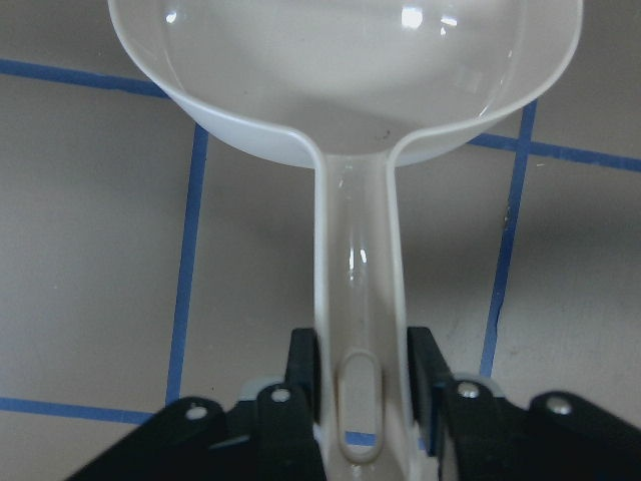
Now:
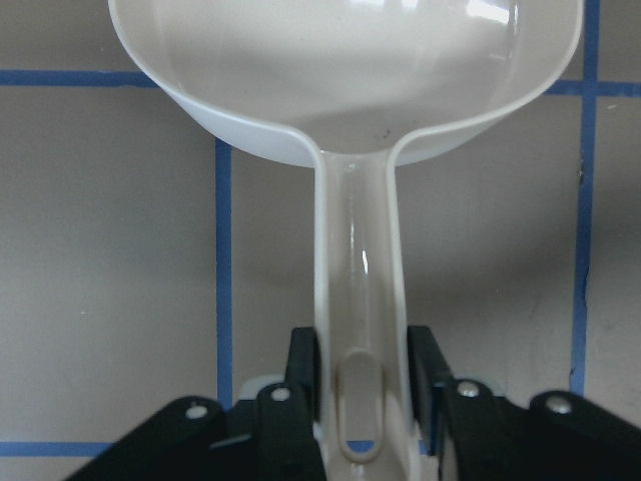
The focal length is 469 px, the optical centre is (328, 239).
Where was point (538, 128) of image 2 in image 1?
[475, 176]
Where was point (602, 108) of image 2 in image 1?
[532, 165]
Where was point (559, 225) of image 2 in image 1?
[482, 261]
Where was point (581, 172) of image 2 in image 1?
[506, 218]
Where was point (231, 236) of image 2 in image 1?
[197, 236]
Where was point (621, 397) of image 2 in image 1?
hidden
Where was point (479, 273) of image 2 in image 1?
[409, 293]
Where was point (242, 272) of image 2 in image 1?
[203, 268]
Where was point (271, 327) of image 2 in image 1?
[223, 319]
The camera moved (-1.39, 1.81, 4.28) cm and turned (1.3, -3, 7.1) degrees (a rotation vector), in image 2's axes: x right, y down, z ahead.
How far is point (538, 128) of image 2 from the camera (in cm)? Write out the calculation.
Same point in image 1: (475, 176)
Lens distortion: small
Corrected for the turn = (475, 176) rotated by (-1.3, 3, -7.1) degrees = (493, 166)
Parallax in x = 493 - 538 = -45 px
Pixels from centre = 493 - 328 = 165 px
Depth = (focal length * move right - pixels from centre * move ahead) / parallax = (469 * (-1.39) - 165 * 4.28) / (-45) = (-651.91 - 706.2) / (-45) = -1358.11 / (-45) = 30.2 cm
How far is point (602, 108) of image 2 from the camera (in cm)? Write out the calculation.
Same point in image 1: (532, 165)
Lens distortion: small
Corrected for the turn = (532, 165) rotated by (-1.3, 3, -7.1) degrees = (551, 148)
Parallax in x = 551 - 602 = -51 px
Pixels from centre = 551 - 328 = 223 px
Depth = (focal length * move right - pixels from centre * move ahead) / parallax = (469 * (-1.39) - 223 * 4.28) / (-51) = (-651.91 - 954.44) / (-51) = -1606.35 / (-51) = 31.5 cm
